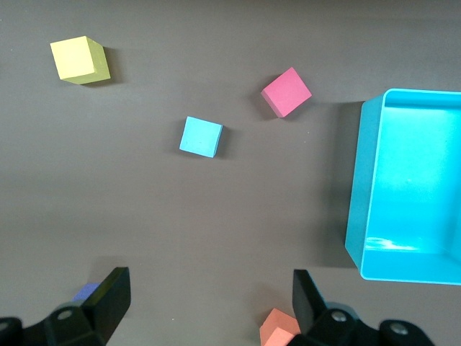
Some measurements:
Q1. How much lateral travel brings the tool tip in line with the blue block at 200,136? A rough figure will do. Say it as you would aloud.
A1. four centimetres left

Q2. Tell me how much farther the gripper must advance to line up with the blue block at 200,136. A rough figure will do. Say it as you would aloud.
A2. thirty-four centimetres

